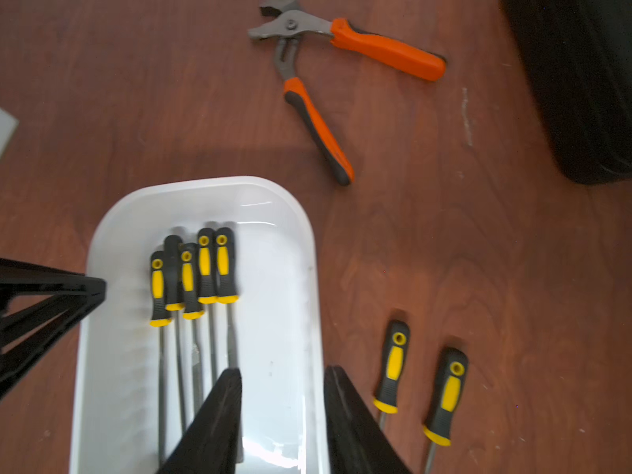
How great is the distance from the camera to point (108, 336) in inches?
7.43

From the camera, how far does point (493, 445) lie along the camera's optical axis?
20.9cm

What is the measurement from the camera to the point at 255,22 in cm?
27.6

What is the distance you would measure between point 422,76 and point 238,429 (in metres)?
0.28

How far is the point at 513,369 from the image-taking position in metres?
0.22

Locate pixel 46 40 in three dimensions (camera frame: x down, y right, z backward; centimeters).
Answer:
(-22.3, -32.7, -28.5)

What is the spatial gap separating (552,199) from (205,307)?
29.9 centimetres

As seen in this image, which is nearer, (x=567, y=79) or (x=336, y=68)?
(x=567, y=79)

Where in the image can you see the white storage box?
[204,182]

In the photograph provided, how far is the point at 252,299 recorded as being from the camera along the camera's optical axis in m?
0.23

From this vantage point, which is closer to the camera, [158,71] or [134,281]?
[134,281]

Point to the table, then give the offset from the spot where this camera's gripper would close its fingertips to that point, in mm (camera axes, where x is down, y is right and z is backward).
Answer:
(492, 266), offset (-28, 149, -134)

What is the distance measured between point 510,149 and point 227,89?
0.867 feet

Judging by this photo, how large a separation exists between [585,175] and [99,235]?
357mm

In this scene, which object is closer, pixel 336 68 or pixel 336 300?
pixel 336 300

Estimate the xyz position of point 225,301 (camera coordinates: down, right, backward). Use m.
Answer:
(0.051, -0.079, -0.220)

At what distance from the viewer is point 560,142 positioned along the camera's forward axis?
0.22 m

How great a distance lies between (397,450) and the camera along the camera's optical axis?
0.685ft

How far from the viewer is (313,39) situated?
0.877 ft
